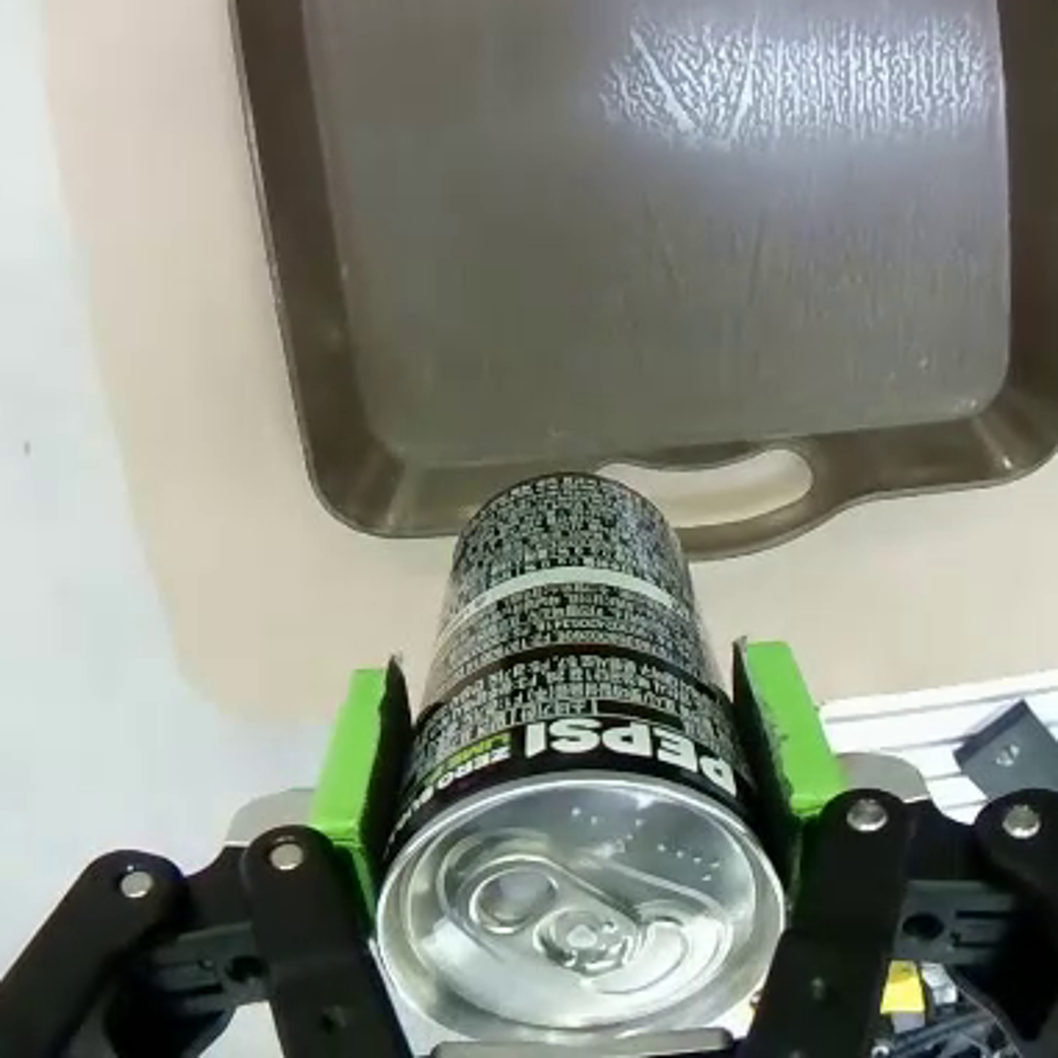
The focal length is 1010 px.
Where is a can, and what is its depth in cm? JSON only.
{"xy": [584, 889], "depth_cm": 10.6}
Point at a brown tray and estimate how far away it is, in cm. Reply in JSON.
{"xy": [665, 140], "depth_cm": 34.3}
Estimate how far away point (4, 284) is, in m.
0.395
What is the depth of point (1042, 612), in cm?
39.3
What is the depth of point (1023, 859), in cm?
9.2
